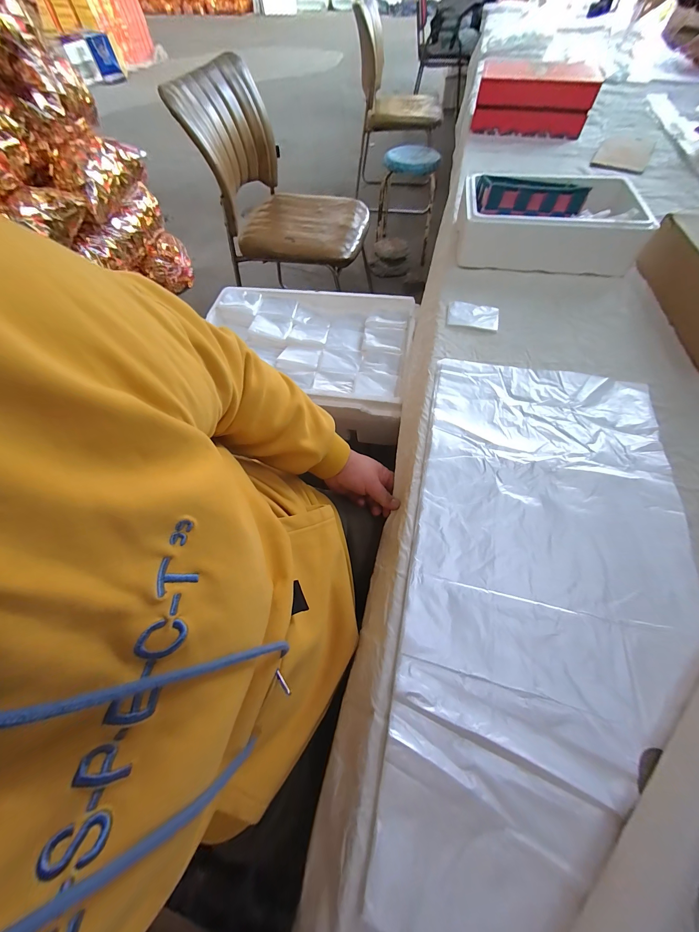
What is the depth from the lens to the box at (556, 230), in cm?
59.8
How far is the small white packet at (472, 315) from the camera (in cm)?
54.6
